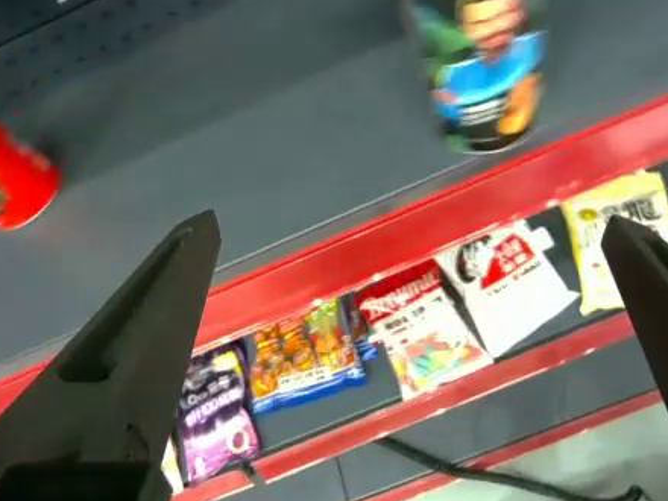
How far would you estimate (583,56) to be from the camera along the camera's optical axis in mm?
302

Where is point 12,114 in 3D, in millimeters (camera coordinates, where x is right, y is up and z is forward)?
(-311, 133, 518)

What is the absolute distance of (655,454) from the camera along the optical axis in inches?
37.19

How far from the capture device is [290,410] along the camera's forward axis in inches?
27.09

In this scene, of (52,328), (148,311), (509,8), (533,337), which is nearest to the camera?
(148,311)

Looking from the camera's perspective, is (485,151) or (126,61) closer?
(485,151)

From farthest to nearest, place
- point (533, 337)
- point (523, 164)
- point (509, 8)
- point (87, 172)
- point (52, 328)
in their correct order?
point (533, 337), point (87, 172), point (52, 328), point (523, 164), point (509, 8)

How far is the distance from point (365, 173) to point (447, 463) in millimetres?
812

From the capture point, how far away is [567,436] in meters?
0.921

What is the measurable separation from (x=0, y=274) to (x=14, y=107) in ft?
0.696

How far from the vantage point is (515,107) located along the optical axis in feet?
0.880

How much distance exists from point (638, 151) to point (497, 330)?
0.382 metres

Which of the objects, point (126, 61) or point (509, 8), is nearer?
point (509, 8)

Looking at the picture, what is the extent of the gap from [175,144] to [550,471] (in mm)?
971

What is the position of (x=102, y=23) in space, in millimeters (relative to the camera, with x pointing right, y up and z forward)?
(-210, 208, 478)

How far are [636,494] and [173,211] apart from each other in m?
1.023

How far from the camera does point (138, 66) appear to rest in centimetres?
48.3

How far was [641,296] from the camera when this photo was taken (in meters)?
0.106

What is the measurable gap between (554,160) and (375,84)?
5.46 inches

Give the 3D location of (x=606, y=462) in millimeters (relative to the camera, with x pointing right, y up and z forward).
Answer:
(553, -430, 964)

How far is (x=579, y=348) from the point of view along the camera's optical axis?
63.1 cm

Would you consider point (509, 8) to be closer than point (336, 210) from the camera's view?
Yes

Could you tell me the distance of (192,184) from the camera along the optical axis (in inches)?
14.63
